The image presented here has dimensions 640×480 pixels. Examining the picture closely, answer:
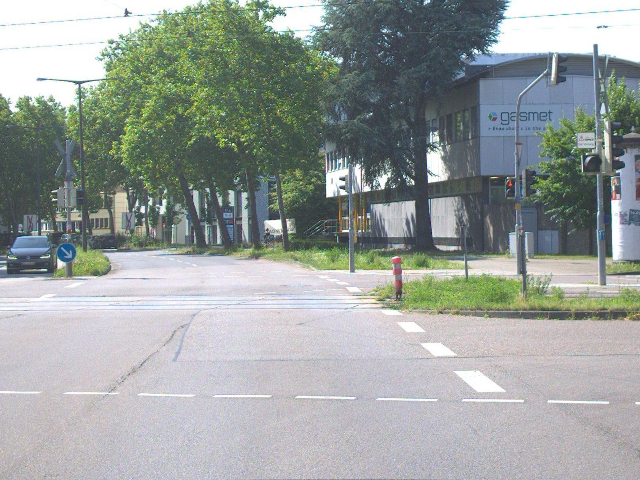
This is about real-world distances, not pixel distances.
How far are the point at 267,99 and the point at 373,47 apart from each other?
806cm

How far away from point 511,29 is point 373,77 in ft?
22.8

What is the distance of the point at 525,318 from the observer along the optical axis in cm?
1977

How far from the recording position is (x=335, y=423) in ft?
33.8

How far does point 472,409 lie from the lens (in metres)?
10.9

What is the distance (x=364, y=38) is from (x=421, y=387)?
54290 mm

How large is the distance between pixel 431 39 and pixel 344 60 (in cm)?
520

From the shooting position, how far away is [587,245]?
60376 millimetres

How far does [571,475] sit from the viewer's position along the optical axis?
812 cm

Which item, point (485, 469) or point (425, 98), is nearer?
point (485, 469)

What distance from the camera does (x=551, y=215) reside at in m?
63.4

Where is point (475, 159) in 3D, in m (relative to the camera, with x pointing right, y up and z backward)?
(7.92, 4.08, -69.60)

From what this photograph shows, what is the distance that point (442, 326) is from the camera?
18.9 m

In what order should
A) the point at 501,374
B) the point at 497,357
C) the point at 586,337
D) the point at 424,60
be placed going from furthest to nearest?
the point at 424,60 > the point at 586,337 > the point at 497,357 > the point at 501,374

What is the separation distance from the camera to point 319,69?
62.3 metres

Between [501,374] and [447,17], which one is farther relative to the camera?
[447,17]

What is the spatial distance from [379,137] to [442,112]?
12050 mm

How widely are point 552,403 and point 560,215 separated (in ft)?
171

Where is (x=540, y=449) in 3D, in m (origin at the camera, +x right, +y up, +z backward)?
(1.46, -1.38, -9.06)

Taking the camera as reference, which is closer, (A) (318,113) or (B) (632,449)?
(B) (632,449)

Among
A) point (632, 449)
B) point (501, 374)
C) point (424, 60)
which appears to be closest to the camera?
point (632, 449)

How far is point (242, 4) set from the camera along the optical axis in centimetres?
6199

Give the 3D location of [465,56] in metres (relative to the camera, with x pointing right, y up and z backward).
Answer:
(6.85, 8.58, -64.45)
